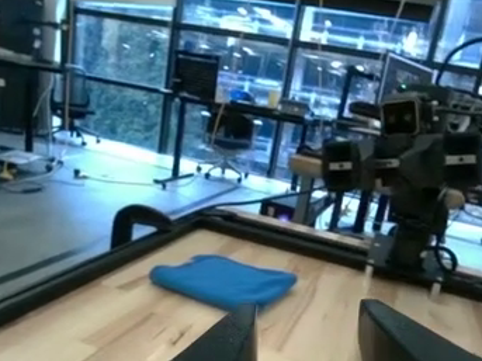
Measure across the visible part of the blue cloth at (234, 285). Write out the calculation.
Physical span ≈ 16.4 cm
Endpoints: (156, 266), (282, 297)
Span in pixels = √((282 - 156)² + (297 - 266)²) = 130 px
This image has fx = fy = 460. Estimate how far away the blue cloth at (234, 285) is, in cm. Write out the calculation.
Depth = focal length · physical span / span in pixels = 460 · 16.4 / 130 = 58.0 cm
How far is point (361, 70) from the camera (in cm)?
388.1
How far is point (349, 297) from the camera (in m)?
0.645
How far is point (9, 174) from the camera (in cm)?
362.0
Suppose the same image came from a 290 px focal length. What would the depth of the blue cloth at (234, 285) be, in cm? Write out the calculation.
Depth = focal length · physical span / span in pixels = 290 · 16.4 / 130 = 36.6 cm
